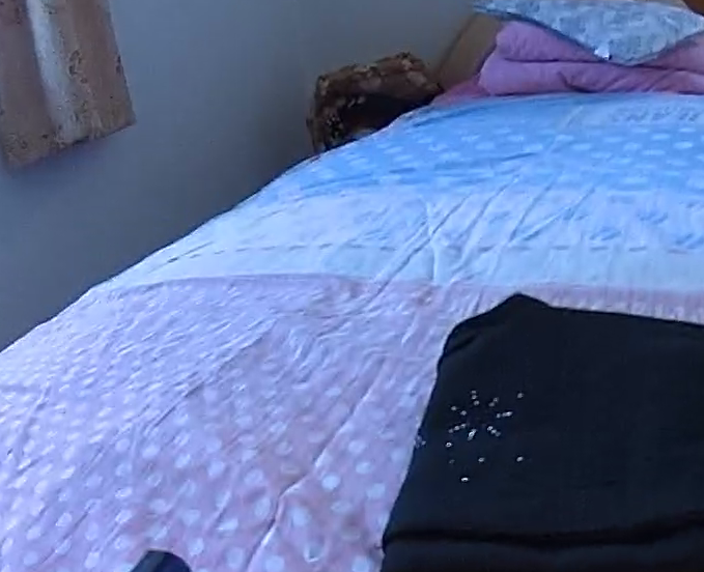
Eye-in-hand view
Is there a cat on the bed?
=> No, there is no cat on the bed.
What distance is the point at (376, 137) from the camera at? Use mm.
=> Approx. 1142 mm
Looking at this photo, what's the depth of the small beaded star at (479, 423)? Use mm.
=> Approx. 287 mm
How far does the point at (686, 327) lie from the point of view of this shot? Use mm.
=> Approx. 291 mm
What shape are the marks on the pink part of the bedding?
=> Round dots
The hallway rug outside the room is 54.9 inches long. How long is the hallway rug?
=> The hallway rug is 54.9 inches long.
i need the depth for the point at (478, 322)
Use mm.
=> Approx. 337 mm
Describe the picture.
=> A folded black garment with a sparkly design lies on a bed with a pink, white and blue cover, with folded pink bedding at the far end and a patterned curtain on the left.
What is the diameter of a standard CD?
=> A standard CD is 12 centimetres in diameter.
